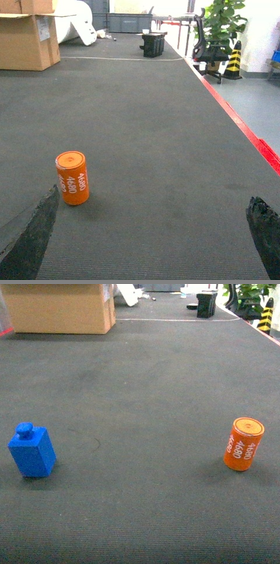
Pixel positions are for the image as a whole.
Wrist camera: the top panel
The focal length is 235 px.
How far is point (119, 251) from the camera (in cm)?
32.1
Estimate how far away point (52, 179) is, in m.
0.447
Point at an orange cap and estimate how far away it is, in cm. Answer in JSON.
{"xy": [72, 178], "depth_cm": 35.7}
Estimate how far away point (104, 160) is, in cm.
50.4
